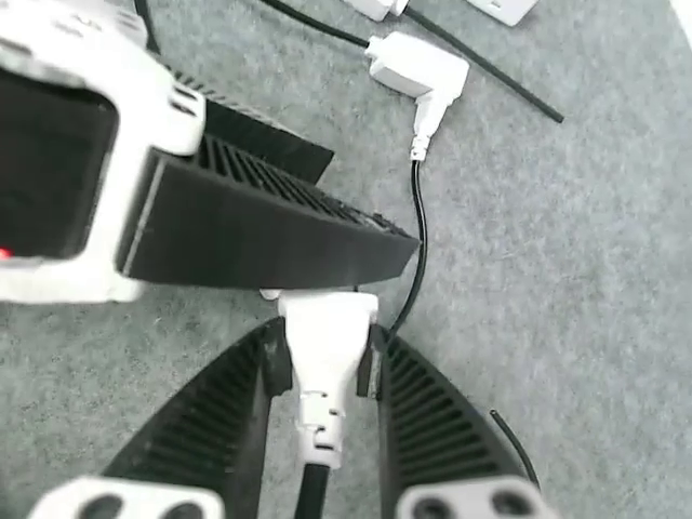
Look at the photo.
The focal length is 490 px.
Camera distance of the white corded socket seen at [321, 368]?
12.2 centimetres
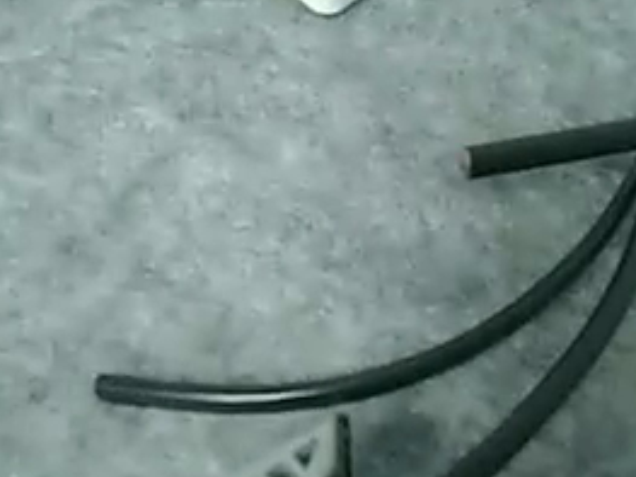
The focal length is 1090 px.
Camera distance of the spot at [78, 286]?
15.9 centimetres
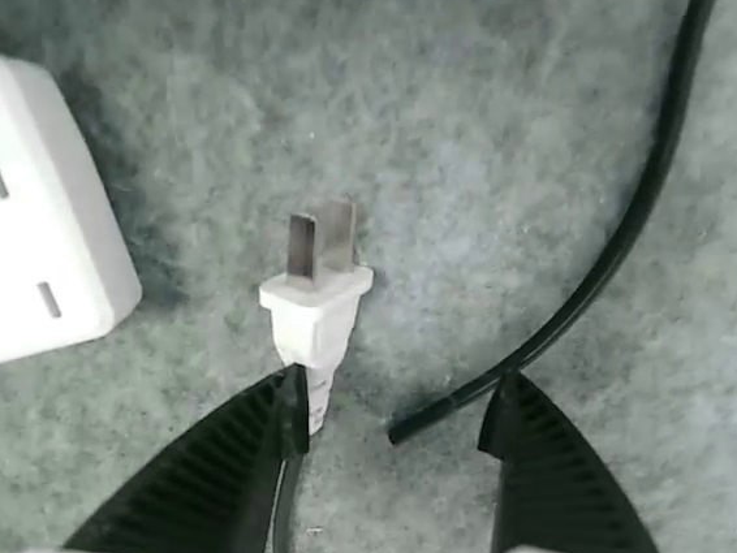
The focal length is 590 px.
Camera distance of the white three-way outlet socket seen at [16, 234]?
9.9 centimetres
